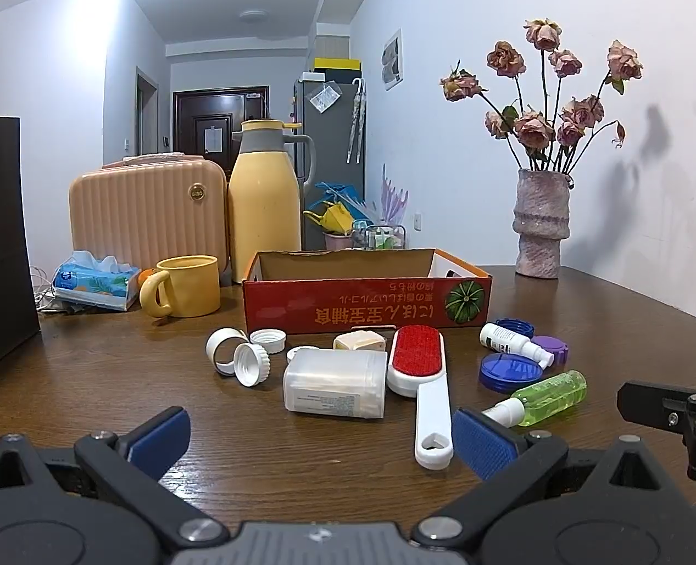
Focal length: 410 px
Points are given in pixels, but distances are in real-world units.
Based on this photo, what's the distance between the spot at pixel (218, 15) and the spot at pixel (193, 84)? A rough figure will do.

approx. 114 centimetres

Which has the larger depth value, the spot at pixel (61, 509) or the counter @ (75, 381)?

the counter @ (75, 381)

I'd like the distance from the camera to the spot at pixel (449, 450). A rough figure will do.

approx. 26 centimetres

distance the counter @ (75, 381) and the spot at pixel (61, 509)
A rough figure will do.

approx. 39 centimetres

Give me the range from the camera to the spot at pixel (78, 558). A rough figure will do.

approx. 4 centimetres

